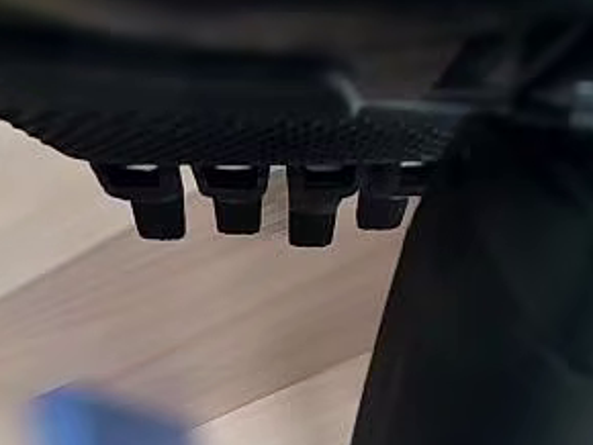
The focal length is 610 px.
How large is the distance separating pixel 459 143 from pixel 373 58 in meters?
0.014

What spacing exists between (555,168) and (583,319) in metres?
0.012

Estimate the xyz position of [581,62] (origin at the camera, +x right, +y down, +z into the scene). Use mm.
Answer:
(21, -11, 49)

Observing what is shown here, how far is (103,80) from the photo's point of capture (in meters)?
0.051

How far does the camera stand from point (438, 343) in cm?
5.5

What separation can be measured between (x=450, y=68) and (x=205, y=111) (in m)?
0.020

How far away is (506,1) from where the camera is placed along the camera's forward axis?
0.045 meters

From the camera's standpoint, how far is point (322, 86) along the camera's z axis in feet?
0.165

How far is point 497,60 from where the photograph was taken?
0.161 feet

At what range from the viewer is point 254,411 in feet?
2.022

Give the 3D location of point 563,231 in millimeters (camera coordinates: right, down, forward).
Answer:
(20, 1, 48)

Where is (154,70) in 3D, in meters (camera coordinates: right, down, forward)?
(-0.011, -0.011, 0.049)

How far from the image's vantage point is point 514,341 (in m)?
0.050

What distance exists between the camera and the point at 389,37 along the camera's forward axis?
0.153 feet

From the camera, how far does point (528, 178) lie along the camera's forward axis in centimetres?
5.1
